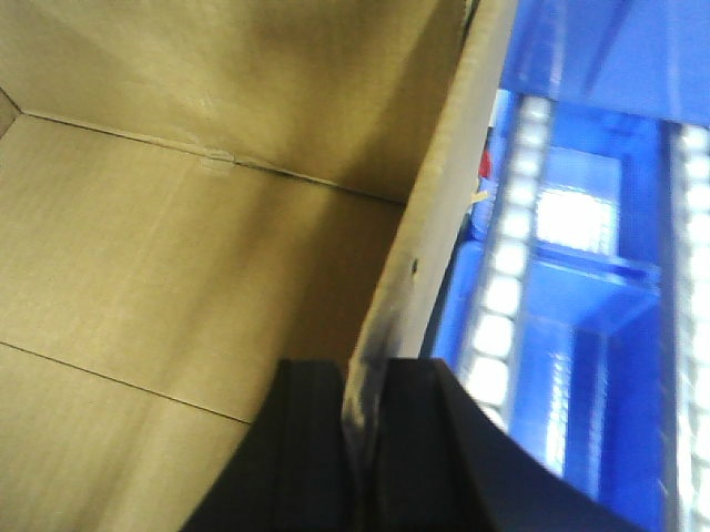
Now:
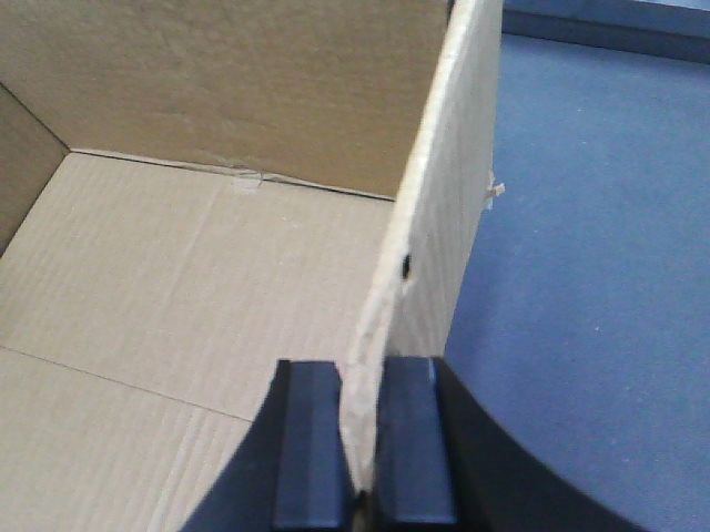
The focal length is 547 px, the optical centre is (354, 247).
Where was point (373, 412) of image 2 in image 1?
moved
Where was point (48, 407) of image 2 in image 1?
[10, 391]
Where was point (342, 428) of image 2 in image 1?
moved
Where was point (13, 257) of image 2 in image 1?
out of view
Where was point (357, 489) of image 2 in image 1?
moved
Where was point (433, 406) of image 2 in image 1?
on the gripper
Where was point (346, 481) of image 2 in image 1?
on the gripper
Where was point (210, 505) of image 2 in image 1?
on the gripper
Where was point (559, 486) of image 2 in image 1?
on the gripper
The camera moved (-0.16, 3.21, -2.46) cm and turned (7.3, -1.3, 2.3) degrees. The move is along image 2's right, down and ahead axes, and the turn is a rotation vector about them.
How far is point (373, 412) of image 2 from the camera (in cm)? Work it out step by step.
In image 1: it moved, so can't triangulate
Depth by eye ≈ 9.0 cm
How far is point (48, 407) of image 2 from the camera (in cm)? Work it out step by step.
In image 1: (10, 391)
Lens distortion: small
Corrected for the turn = (10, 391) rotated by (-7.3, 1.3, -2.3) degrees = (20, 480)
Parallax in y = 480 - 407 = 73 px
Pixels from centre = 480 - 247 = 233 px
Depth = (focal length * move down - pixels from centre * move ahead) / parallax = (547 * 3.21 - 233 * (-2.46)) / 73 = (1755.87 - (-573.18)) / 73 = 2329.05 / 73 = 31.9 cm
